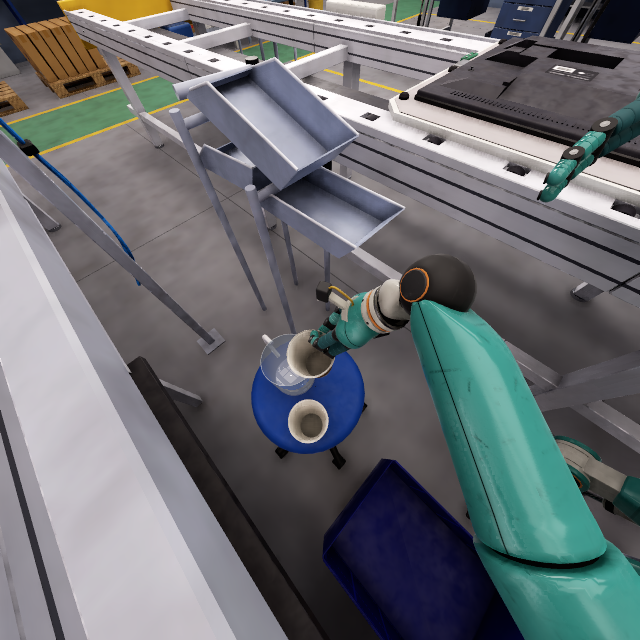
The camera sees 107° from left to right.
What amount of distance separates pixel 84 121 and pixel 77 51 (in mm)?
1342

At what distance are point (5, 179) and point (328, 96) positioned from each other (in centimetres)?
98.3

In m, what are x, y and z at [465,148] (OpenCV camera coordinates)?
(0.407, -0.480, 0.657)

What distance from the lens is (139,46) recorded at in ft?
4.499

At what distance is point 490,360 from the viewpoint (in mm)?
178

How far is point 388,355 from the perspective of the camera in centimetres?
129.0

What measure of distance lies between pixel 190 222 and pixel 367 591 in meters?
2.302

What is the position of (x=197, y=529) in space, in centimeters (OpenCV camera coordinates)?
(-5.2, 8.9, 10.0)

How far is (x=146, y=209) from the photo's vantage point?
2.008 m

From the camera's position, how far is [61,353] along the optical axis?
0.418 ft

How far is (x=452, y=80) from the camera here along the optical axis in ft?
2.479

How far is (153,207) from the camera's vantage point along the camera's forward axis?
2.018 metres

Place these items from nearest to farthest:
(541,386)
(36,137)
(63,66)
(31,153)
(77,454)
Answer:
(77,454) → (31,153) → (541,386) → (36,137) → (63,66)

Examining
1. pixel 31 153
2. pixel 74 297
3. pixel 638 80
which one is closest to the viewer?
pixel 74 297

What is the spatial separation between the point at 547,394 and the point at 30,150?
5.736 ft

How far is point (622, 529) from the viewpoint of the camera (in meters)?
0.910

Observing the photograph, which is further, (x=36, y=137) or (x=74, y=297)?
(x=36, y=137)

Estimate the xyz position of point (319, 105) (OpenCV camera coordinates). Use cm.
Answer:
(-0.1, -51.2, 56.1)

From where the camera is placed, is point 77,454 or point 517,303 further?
point 517,303

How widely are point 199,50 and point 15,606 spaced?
1973mm

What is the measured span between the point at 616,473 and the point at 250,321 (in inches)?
58.96

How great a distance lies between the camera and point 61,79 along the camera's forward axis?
10.785 feet

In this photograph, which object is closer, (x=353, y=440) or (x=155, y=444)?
(x=155, y=444)
